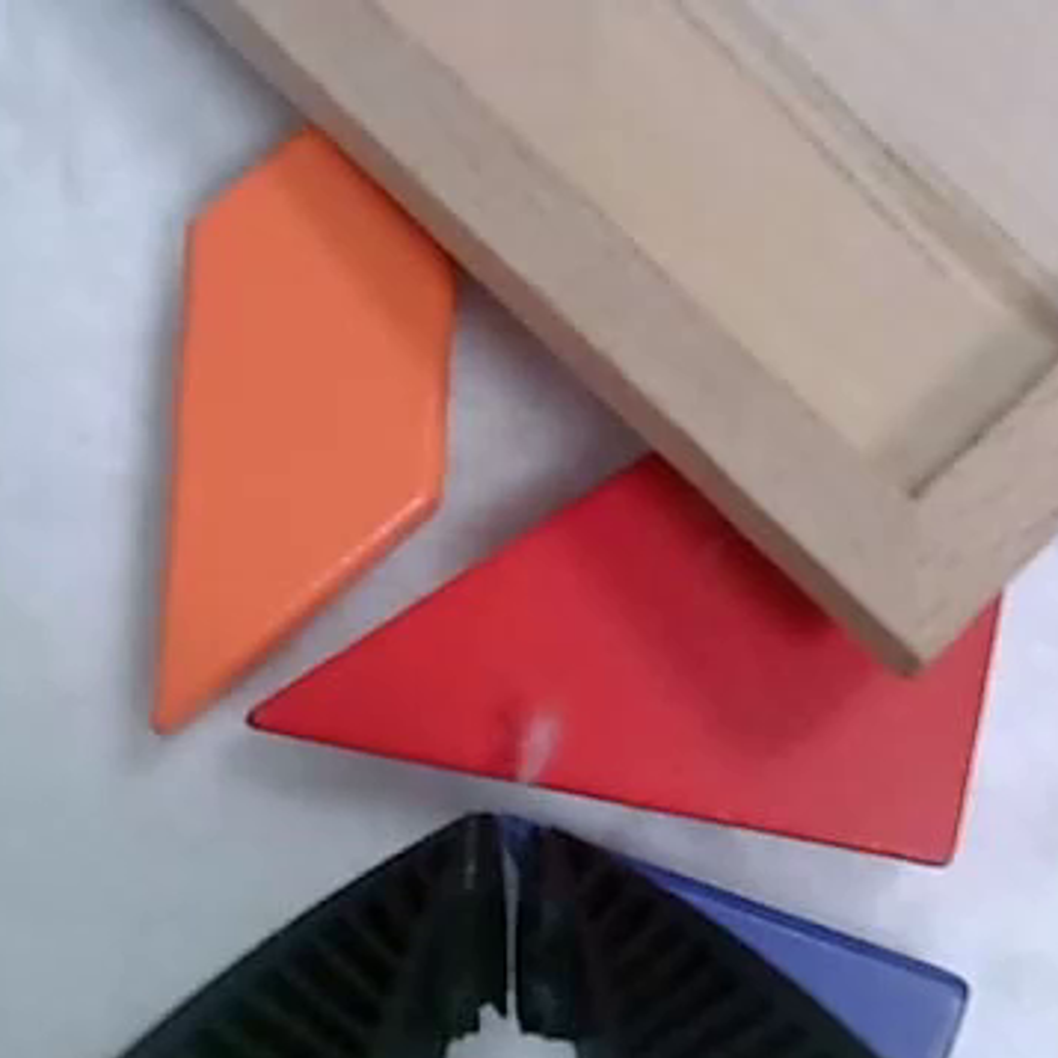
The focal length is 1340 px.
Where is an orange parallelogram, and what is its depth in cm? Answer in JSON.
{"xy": [300, 419], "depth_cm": 13.5}
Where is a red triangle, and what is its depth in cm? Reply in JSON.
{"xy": [668, 668], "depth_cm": 13.6}
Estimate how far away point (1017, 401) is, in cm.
13.1
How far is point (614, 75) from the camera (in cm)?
12.9
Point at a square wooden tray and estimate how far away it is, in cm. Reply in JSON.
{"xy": [929, 271], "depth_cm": 13.2}
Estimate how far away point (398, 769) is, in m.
0.143
